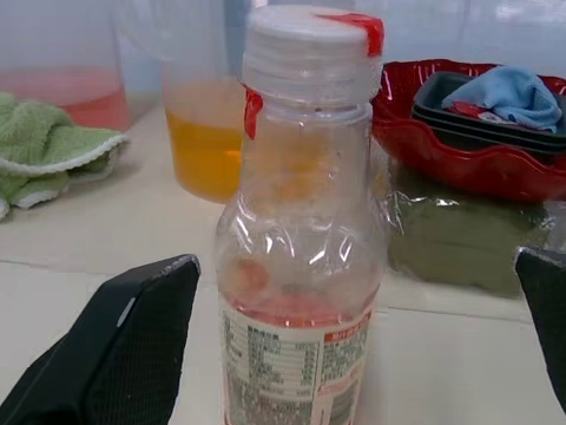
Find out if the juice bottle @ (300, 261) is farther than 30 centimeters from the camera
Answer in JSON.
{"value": false}
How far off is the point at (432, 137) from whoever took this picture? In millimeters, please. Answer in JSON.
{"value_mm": 286}
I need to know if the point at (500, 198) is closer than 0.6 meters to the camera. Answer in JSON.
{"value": true}
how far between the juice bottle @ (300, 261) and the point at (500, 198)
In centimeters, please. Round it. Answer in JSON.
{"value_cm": 21}
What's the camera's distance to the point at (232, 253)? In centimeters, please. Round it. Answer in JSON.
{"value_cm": 15}
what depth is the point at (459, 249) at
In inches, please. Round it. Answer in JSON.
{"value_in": 12}
